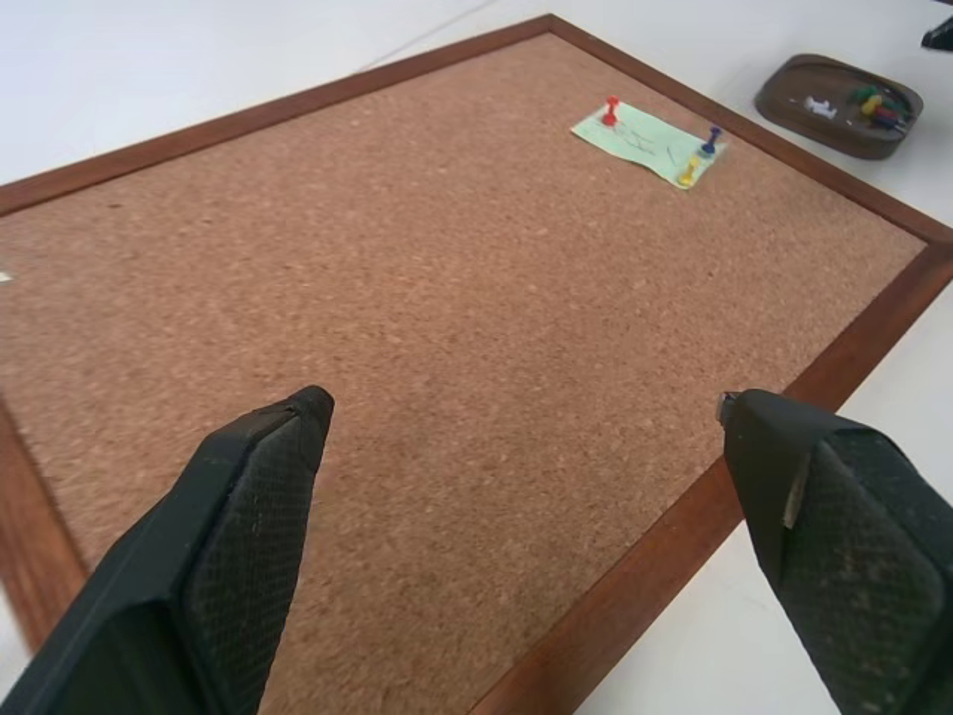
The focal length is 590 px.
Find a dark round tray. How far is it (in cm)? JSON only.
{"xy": [822, 93], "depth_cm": 36.5}
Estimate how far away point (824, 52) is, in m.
0.43
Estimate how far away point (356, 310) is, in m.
0.22
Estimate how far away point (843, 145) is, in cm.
34.3
